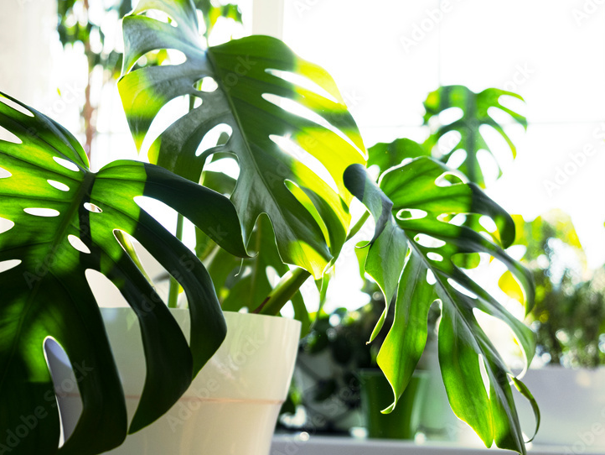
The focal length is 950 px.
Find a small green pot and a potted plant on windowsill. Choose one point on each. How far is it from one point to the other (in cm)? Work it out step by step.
Small green pot: pixel (384, 399), depth ≈ 146.7 cm
Potted plant on windowsill: pixel (583, 330), depth ≈ 147.1 cm
Difference across the image ≈ 32.8 cm
Depth difference = 147.1 - 146.7 = 0.4 cm
Total distance = √(difference across the image² + depth difference²) = √(32.8² + 0.4²) = 32.8 cm
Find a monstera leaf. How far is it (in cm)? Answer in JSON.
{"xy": [432, 278], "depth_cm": 89.4}
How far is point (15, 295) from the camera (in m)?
0.732
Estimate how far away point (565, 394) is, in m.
1.432
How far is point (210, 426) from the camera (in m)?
0.816
